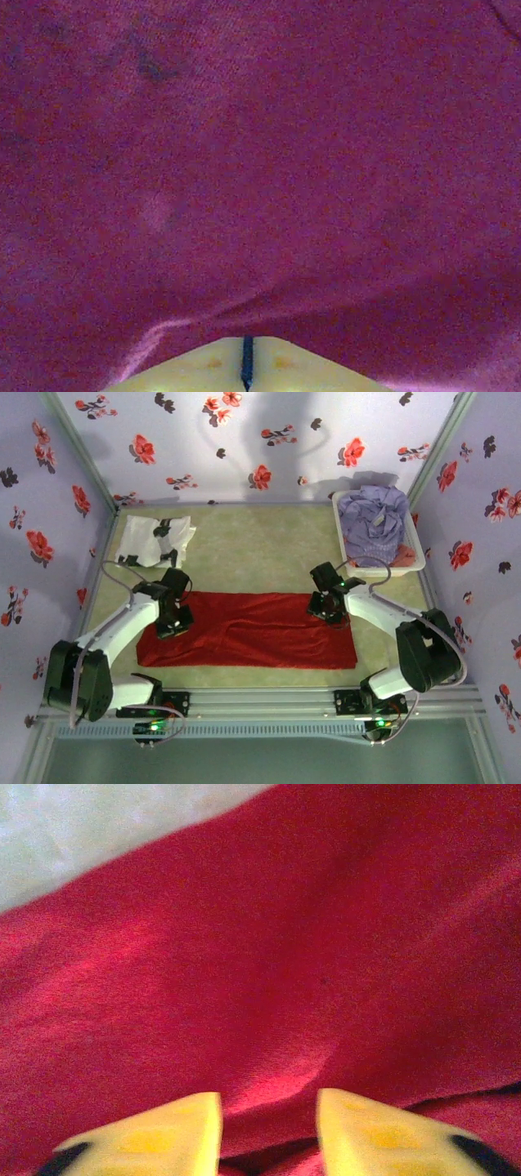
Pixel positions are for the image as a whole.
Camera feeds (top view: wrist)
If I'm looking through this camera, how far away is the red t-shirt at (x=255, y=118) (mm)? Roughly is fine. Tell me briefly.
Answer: In this image, the depth of the red t-shirt at (x=255, y=118) is roughly 123mm.
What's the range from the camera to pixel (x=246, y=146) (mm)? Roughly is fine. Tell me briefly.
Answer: Pixel (x=246, y=146) sits 125mm from the camera.
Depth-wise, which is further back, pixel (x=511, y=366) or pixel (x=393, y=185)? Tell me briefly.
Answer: Of pixel (x=511, y=366) and pixel (x=393, y=185), the one with the larger depth is pixel (x=511, y=366).
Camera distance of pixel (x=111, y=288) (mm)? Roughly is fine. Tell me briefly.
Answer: From the lens, pixel (x=111, y=288) is about 139mm away.
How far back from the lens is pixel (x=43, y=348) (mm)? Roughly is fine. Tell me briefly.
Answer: The depth of pixel (x=43, y=348) is 146mm.
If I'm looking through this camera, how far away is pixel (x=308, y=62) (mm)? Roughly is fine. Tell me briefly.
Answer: Pixel (x=308, y=62) sits 119mm from the camera.
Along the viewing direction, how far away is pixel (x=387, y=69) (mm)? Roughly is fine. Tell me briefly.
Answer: The distance from the camera to pixel (x=387, y=69) is 121mm.
